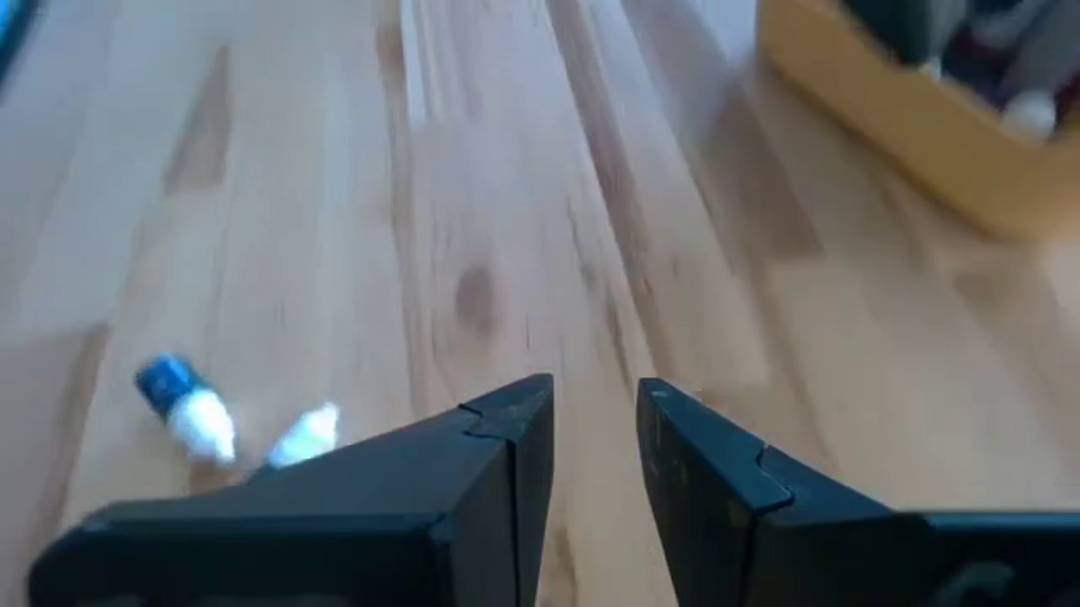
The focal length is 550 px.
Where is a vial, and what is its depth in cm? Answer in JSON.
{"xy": [186, 402], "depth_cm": 19.4}
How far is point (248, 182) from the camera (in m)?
0.269
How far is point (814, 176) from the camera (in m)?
0.261
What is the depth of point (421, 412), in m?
0.210
